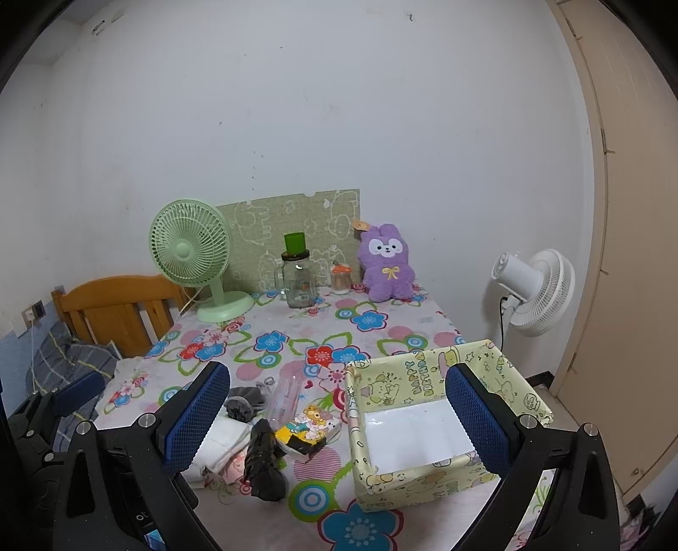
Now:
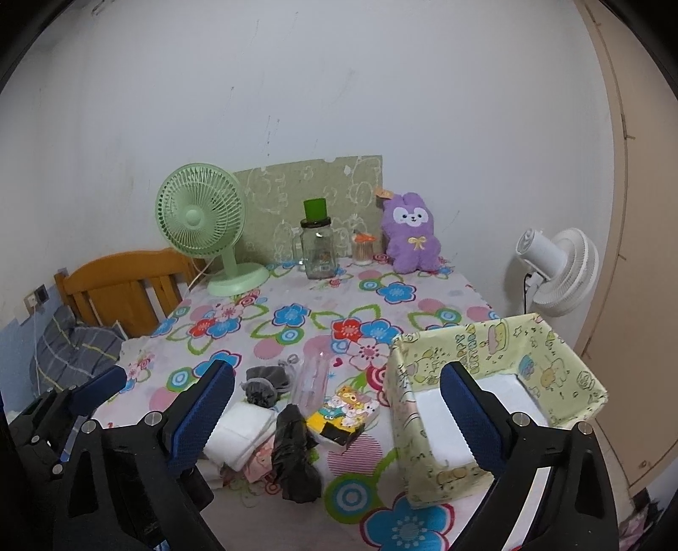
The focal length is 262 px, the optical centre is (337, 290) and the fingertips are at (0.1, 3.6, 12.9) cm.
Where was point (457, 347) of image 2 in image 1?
[407, 372]
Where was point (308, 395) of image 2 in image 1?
[279, 412]
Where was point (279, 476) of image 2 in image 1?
[247, 476]
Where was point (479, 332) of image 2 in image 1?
[428, 358]
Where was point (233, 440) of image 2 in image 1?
[214, 447]
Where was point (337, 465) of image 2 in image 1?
[301, 472]
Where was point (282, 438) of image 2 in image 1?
[253, 445]
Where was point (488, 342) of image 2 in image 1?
[439, 367]
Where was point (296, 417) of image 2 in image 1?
[265, 429]
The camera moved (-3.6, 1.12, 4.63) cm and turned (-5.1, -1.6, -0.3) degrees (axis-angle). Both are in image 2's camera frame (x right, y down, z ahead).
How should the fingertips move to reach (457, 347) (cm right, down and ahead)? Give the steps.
In image 1: (407, 372)
Lens distortion: too large to triangulate
Depth by eye ≈ 25.8 cm
Right of the camera ≈ 13.0 cm
Down from the camera ≈ 6.1 cm
Offset = (right, down, depth) - fingertips = (13.0, 6.1, 25.8) - (0.1, 3.6, 12.9) = (12.9, 2.5, 12.9) cm
Between the fingers? no
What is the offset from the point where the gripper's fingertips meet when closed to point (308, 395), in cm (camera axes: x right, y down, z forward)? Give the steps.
In image 1: (279, 412)
Lens distortion: too large to triangulate
Depth by eye ≈ 29.4 cm
Right of the camera ≈ -3.4 cm
Down from the camera ≈ 12.5 cm
Offset = (right, down, depth) - fingertips = (-3.4, 12.5, 29.4) - (0.1, 3.6, 12.9) = (-3.5, 8.9, 16.5) cm
Between the fingers? no
